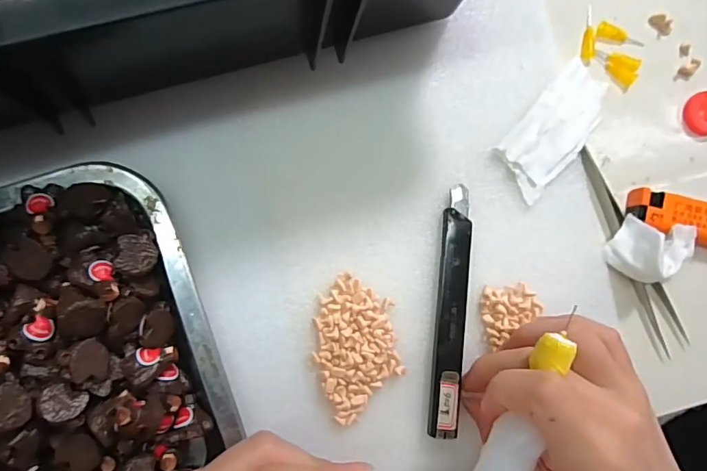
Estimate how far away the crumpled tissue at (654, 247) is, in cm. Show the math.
Endpoints: (602, 250), (694, 250)
True size ≈ 5.1 cm
Size in pixels = 694 - 602 = 92 px
Focal length ≈ 470 px
Distance = focal length × true size / size in pixels = 470 × 5.1 / 92 = 26.1 cm
